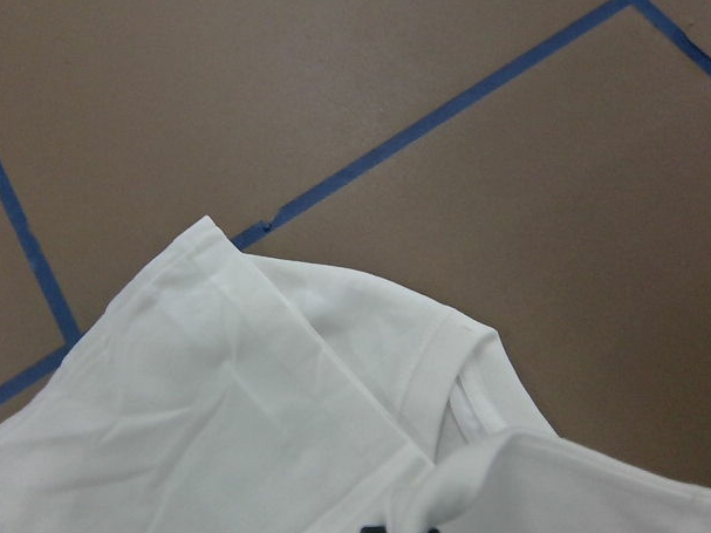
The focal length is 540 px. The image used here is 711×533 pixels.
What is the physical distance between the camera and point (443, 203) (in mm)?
307

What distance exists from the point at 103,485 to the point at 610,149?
0.324 meters

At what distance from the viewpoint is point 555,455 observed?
207mm

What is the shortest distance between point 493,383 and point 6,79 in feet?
1.243

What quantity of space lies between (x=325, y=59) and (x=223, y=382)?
21.1 cm

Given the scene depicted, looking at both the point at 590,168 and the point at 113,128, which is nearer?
the point at 590,168

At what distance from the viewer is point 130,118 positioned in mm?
351

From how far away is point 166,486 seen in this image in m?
0.268

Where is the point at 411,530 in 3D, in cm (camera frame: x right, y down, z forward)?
(2.0, 9.2, 18.9)

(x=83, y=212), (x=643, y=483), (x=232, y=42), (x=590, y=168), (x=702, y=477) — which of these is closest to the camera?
(x=643, y=483)

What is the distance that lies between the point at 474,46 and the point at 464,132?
0.062 meters

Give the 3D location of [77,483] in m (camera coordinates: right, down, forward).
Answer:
(-0.140, 0.109, 0.272)

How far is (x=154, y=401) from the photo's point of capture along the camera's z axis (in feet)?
0.930

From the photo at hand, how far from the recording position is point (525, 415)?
0.261 meters

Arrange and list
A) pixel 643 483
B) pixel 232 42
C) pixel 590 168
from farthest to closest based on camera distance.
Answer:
pixel 232 42 → pixel 590 168 → pixel 643 483

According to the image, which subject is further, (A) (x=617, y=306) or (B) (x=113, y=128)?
(B) (x=113, y=128)

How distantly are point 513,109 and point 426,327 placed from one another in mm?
142

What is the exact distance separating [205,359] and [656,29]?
0.328 m

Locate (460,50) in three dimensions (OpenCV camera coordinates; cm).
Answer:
(6.6, -13.5, 33.9)

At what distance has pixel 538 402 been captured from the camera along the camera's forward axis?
0.878 ft

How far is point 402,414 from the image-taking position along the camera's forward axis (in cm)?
27.1

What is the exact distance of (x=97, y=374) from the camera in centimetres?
29.3

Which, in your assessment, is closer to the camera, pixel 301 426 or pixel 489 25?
pixel 301 426
